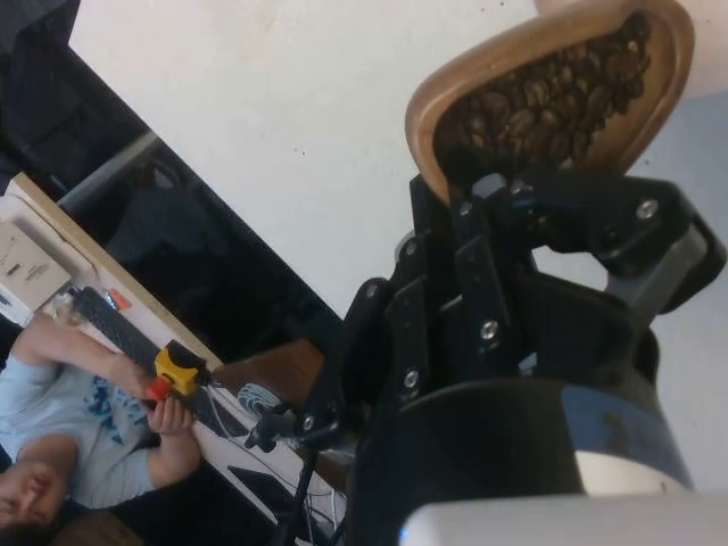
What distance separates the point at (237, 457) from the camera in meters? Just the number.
1.62

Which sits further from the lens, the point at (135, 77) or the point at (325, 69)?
point at (135, 77)

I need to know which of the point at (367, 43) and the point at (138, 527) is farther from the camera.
point at (138, 527)

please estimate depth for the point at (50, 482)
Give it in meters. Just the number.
1.60

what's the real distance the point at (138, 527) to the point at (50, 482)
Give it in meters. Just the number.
1.53

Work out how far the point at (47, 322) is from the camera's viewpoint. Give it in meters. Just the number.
1.56

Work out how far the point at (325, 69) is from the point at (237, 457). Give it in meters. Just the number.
1.27

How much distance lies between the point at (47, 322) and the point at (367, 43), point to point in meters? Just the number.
1.32

